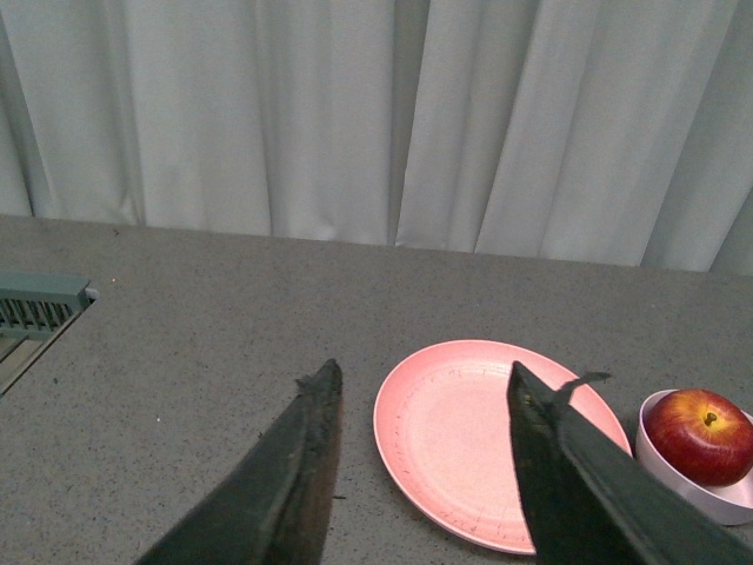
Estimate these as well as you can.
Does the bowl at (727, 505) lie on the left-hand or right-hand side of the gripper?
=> Hmm, right.
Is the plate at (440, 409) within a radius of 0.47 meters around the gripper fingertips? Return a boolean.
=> True
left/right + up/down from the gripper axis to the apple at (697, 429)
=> The sideways and vertical offset from the gripper's axis to the apple at (697, 429) is 25.4 centimeters right and 22.3 centimeters down.
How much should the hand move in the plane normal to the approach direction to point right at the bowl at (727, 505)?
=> In the gripper's frame, pointing the fingers straight at the bowl at (727, 505) calls for a shift of 26.5 centimeters right and 26.1 centimeters down.
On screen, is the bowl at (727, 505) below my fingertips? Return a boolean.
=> True.
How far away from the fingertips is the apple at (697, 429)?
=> 39.0 centimeters, roughly.
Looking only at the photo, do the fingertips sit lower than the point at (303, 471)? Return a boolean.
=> False.
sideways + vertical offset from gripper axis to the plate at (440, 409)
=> The gripper should go 5.3 centimeters right and 26.3 centimeters down.
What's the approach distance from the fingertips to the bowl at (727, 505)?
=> 15.1 centimeters.
